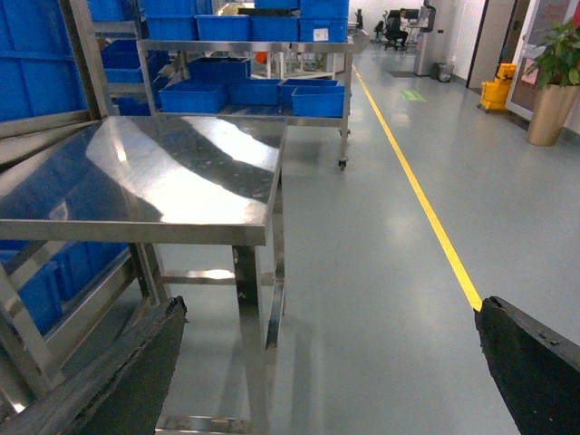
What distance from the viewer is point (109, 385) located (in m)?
0.07

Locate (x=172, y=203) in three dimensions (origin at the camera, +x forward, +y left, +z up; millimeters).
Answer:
(619, 208, 37)

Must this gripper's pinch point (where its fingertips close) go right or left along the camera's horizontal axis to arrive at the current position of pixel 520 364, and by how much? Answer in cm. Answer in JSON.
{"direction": "right", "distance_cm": 4.3}

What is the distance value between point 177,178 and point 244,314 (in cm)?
29.4

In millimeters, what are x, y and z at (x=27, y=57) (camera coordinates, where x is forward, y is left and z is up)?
(889, 652, 409)

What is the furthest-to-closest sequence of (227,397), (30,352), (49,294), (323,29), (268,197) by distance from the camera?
(323,29)
(227,397)
(49,294)
(30,352)
(268,197)

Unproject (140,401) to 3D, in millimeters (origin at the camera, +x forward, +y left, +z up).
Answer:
(78, 33, -38)

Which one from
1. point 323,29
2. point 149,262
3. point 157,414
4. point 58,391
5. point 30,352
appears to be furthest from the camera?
point 323,29

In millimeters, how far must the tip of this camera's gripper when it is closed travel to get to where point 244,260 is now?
503

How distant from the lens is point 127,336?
0.264 ft

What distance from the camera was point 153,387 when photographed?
8.3cm

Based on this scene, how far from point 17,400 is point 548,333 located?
3.346 ft

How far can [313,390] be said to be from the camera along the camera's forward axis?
118.5cm

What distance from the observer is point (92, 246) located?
123.0 centimetres

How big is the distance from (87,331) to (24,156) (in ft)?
1.89

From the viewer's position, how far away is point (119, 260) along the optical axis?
1.35 meters

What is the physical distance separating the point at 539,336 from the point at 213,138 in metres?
0.93

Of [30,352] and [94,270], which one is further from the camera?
[94,270]

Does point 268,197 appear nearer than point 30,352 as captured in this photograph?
Yes

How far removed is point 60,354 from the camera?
3.303ft

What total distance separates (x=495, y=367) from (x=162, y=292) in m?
1.47

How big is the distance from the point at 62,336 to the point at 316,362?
2.596 feet

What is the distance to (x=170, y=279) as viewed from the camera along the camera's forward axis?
138.7cm

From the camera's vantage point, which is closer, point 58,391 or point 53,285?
point 58,391

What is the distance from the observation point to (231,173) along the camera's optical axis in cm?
73.4

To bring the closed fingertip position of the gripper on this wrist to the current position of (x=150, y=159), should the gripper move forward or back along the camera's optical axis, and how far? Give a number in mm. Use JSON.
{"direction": "forward", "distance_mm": 704}

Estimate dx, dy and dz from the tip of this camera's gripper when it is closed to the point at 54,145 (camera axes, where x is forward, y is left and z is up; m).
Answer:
(0.781, 0.593, 0.217)
